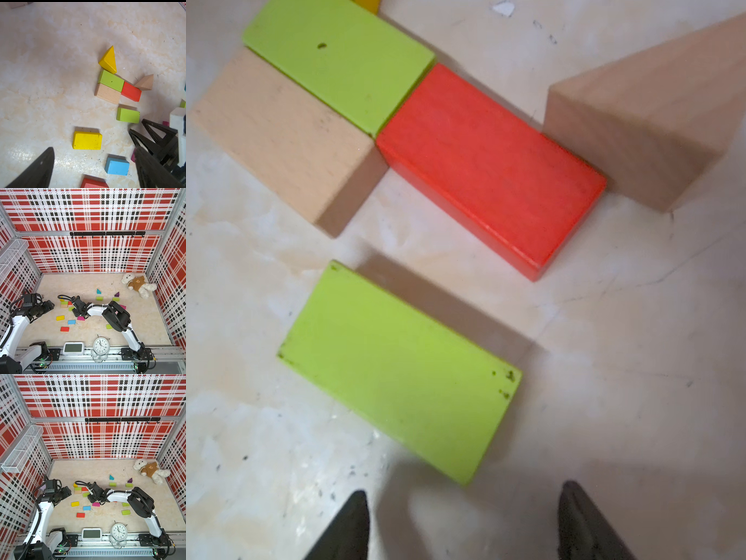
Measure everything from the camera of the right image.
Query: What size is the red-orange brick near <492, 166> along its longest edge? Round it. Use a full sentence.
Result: Measured end to end, the red-orange brick near <492, 166> is approximately 6 cm.
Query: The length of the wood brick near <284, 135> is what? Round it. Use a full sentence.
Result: In real life, the wood brick near <284, 135> is about 6 cm long.
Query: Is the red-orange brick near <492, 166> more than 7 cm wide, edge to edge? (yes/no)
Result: No.
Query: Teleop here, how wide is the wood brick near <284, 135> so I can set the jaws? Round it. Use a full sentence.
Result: From the image, the width of the wood brick near <284, 135> is estimated at 3 cm.
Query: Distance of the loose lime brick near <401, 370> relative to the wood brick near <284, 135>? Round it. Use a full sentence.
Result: The wood brick near <284, 135> and the loose lime brick near <401, 370> are 8 cm apart.
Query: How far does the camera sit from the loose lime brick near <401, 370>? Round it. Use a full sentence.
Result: From where the picture was taken, the loose lime brick near <401, 370> is about 9 cm away.
